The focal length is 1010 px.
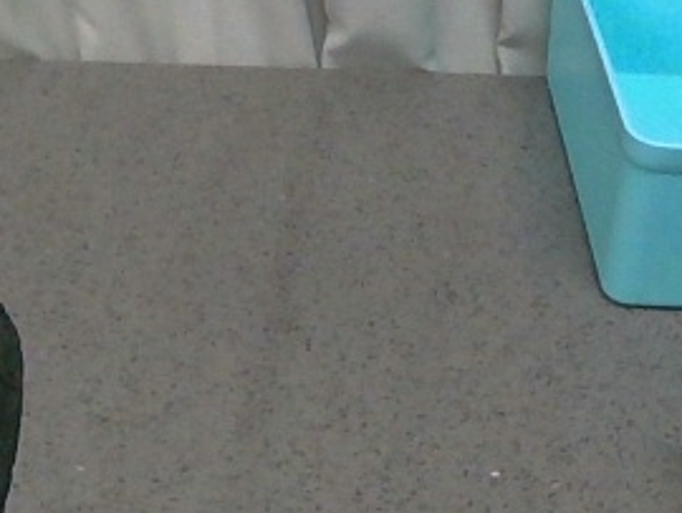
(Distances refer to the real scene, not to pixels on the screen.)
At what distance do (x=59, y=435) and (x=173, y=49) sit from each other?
0.318 meters

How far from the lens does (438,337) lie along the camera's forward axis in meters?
0.481

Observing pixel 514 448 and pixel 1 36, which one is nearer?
pixel 514 448

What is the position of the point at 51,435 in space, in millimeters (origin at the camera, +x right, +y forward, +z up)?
(-121, 430, -74)

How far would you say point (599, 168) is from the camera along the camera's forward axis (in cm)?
49.2

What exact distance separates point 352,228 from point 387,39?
6.27 inches

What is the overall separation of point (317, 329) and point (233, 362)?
43 millimetres

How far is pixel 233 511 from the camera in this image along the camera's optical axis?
1.329 feet

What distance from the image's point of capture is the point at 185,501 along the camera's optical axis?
408 millimetres

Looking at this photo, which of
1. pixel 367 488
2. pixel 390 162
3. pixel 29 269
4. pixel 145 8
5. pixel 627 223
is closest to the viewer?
pixel 367 488

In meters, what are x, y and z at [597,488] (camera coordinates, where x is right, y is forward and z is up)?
(0.103, 0.419, -0.093)

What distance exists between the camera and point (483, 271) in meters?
0.519

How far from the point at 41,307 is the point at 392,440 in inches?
7.18

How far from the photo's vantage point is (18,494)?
16.07 inches

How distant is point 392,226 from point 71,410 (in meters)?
0.196

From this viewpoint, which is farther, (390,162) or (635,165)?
(390,162)

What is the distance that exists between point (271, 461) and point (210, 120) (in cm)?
26.4

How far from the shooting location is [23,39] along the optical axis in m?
0.661

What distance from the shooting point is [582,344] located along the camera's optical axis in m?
0.482

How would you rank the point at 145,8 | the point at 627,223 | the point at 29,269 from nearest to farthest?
1. the point at 627,223
2. the point at 29,269
3. the point at 145,8

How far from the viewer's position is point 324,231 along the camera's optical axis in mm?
540

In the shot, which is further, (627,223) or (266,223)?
(266,223)

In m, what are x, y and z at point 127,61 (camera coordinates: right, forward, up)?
(-0.144, 0.672, 0.132)
